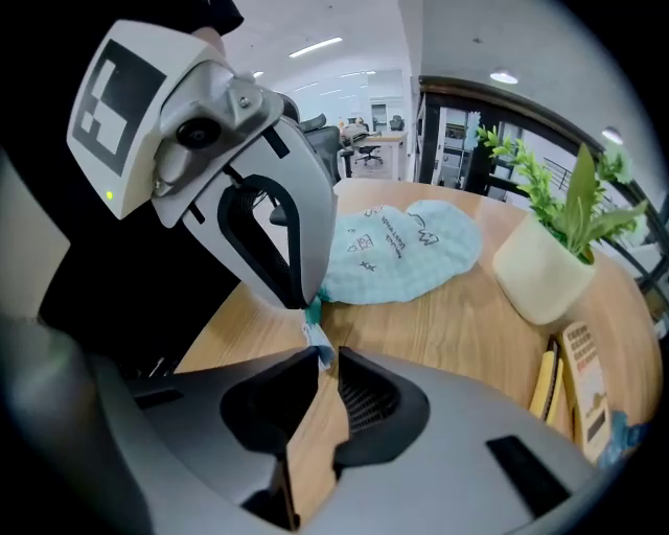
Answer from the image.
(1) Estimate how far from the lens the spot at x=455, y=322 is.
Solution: 113 millimeters.
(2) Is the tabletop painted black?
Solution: No, it's light wood.
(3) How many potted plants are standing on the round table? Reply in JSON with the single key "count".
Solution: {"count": 1}
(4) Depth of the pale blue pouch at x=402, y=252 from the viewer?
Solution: 138 millimeters.
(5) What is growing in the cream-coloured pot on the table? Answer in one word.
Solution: Plant
